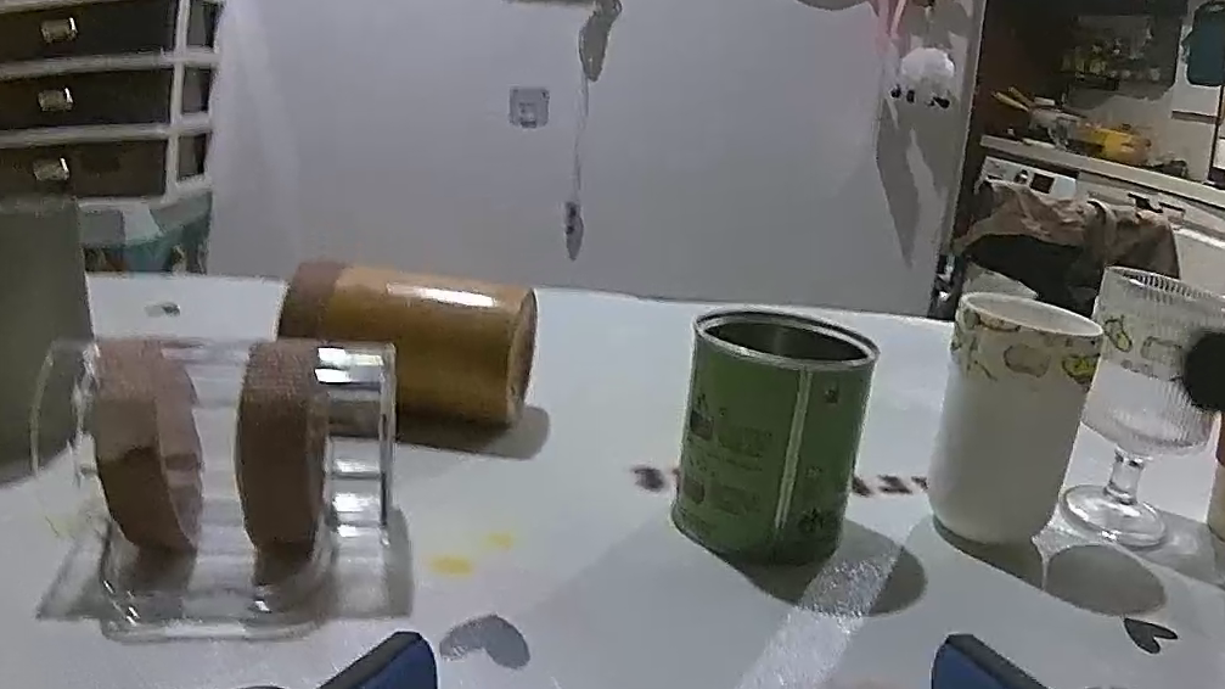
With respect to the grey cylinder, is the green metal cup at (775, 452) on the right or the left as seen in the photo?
right
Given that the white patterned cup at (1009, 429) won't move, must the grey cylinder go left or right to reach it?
right
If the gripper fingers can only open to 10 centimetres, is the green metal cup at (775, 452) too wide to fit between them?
no
